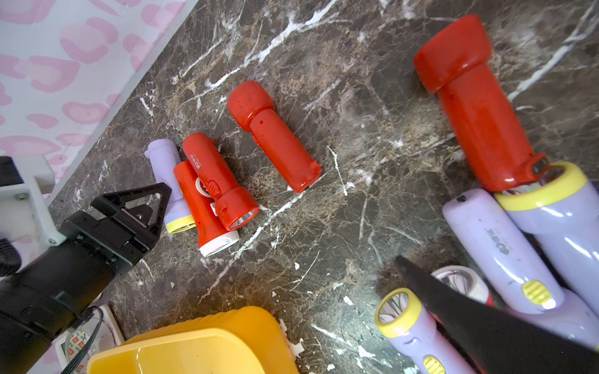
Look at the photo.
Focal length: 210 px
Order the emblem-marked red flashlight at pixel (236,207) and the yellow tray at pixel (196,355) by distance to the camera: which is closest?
The emblem-marked red flashlight is closest.
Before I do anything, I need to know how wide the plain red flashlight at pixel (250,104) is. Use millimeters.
About 36mm across.
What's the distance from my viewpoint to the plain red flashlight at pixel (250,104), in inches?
Depth: 9.0in.
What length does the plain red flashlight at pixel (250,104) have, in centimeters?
I'd put the plain red flashlight at pixel (250,104) at 13.0cm.
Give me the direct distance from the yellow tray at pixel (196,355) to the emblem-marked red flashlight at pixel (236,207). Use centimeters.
~22.9cm
